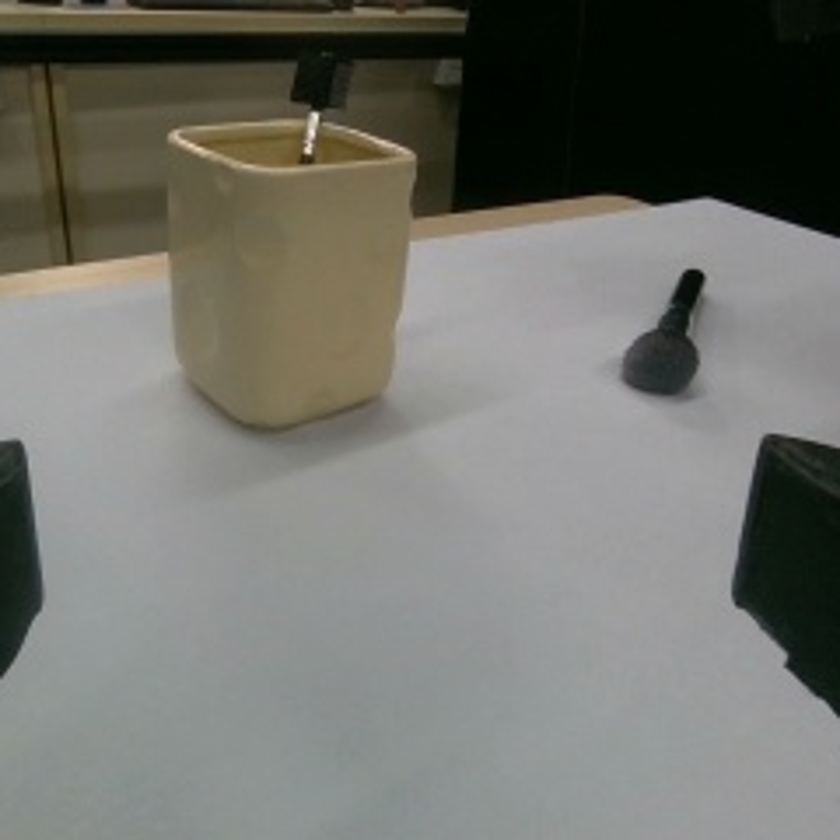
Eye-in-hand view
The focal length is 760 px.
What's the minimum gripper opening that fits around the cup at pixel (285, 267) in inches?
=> Approx. 3.7 inches
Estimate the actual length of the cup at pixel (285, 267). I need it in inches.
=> Approx. 5.4 inches
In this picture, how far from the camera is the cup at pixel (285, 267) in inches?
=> Approx. 10.9 inches
